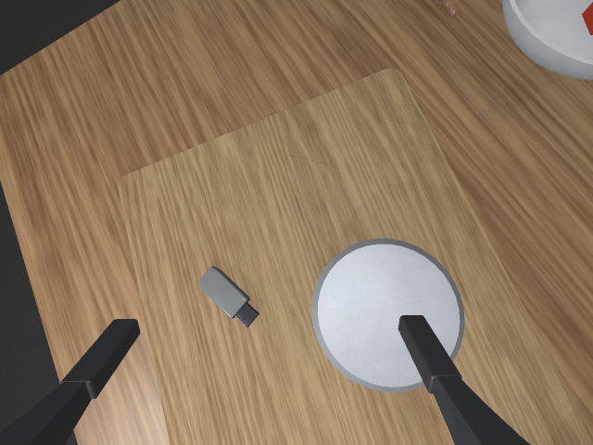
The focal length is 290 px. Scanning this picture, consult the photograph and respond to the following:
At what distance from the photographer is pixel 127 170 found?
252 mm

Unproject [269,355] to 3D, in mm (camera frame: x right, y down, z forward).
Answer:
(-19, 92, 201)

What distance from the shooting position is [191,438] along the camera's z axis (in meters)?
0.20

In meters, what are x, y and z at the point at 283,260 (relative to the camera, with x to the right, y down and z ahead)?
(-0.009, 0.028, 0.213)

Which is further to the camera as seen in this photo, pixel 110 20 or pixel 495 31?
pixel 110 20

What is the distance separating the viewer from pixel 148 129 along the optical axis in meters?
0.26

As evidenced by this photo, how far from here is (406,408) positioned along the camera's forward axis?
0.600 feet

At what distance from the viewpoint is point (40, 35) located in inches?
61.11

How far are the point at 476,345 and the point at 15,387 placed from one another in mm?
1689

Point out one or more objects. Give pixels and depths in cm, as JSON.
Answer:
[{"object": "plug", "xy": [228, 296], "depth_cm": 20.5}, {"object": "bolt", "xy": [447, 7], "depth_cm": 23.0}, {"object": "can", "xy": [374, 307], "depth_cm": 16.5}]

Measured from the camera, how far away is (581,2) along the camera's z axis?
21.8 centimetres

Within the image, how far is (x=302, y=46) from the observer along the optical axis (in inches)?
9.89

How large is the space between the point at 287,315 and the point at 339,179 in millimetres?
106

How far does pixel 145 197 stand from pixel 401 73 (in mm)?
231

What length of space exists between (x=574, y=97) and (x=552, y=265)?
0.12m

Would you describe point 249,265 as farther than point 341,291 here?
Yes

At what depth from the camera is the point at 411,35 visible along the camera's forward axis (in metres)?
0.24

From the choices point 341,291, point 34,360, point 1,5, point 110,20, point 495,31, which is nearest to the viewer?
point 341,291
